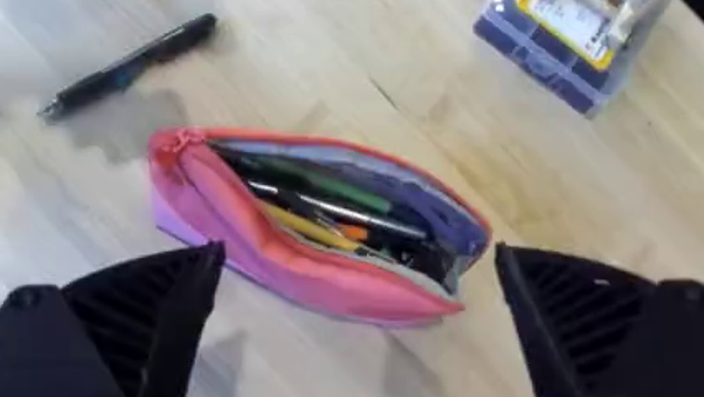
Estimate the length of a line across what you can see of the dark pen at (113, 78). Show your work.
True size ≈ 14.0 cm
Endpoints: (44, 116), (215, 23)
Apparent size = √((215 - 44)² + (116 - 23)²) = 195 px
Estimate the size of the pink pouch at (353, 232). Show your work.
True size ≈ 21.8 cm
Endpoints: (151, 165), (463, 269)
Apparent size = √((463 - 151)² + (269 - 165)²) = 329 px
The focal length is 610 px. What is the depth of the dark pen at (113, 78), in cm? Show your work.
Distance = focal length · true size / apparent size = 610 · 14.0 / 195 = 43.8 cm
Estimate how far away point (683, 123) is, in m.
0.555
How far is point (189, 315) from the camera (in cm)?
17.2
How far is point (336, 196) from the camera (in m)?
0.424
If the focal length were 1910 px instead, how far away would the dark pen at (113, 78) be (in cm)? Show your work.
Distance = focal length · true size / apparent size = 1910 · 14.0 / 195 = 137.1 cm
